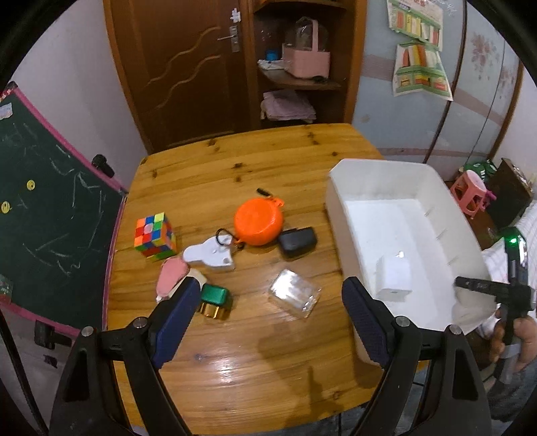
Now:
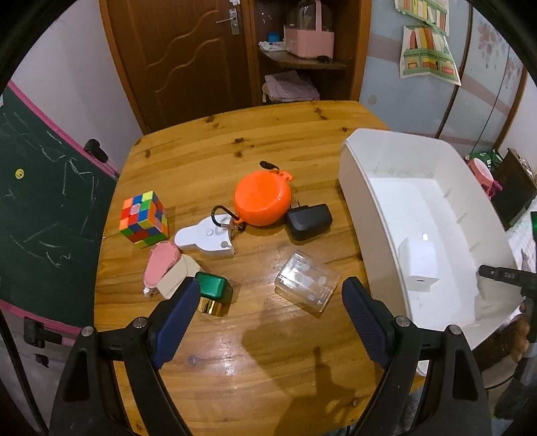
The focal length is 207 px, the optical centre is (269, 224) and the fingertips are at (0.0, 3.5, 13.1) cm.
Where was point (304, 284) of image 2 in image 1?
[292, 294]
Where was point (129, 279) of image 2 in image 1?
[142, 289]
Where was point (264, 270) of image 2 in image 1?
[259, 282]
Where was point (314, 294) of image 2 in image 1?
[301, 303]
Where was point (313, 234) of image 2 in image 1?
[301, 253]
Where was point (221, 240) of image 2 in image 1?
[223, 257]
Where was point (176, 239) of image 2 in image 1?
[184, 255]
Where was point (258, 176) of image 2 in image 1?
[255, 203]
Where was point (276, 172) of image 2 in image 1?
[270, 200]
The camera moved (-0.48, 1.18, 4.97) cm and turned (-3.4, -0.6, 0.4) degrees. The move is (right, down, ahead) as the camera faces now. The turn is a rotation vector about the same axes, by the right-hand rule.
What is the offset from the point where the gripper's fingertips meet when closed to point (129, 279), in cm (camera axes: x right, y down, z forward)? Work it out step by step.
In image 1: (142, 289)
Lens distortion: too large to triangulate
Depth ≈ 24.3 cm
Right of the camera ≈ -20.2 cm
Down from the camera ≈ 8.0 cm
From the fingertips = (right, down, depth) − fingertips = (-20.2, 8.0, 24.3) − (0.0, 3.5, 13.1) = (-20.2, 4.5, 11.2) cm
Would closing now pinch that exact spot? no
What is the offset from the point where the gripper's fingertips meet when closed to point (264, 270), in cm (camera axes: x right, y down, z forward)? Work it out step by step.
In image 1: (259, 282)
Lens distortion: small
Corrected for the turn = (259, 282) rotated by (3.4, 0.6, -0.4) degrees = (262, 269)
Shift in x = 262 − 264 = -2 px, too small to triangulate
Depth ≈ 24.6 cm
Right of the camera = (x − centre x) × depth ÷ focal length = (264 − 269) × 24.6 ÷ 207 = -0.6 cm
Down from the camera = (y − centre y) × depth ÷ focal length = (270 − 224) × 24.6 ÷ 207 = 5.5 cm
From the fingertips = (right, down, depth) − fingertips = (-0.6, 5.5, 24.6) − (0.0, 3.5, 13.1) = (-0.6, 2.0, 11.5) cm
Would closing now pinch that exact spot? no
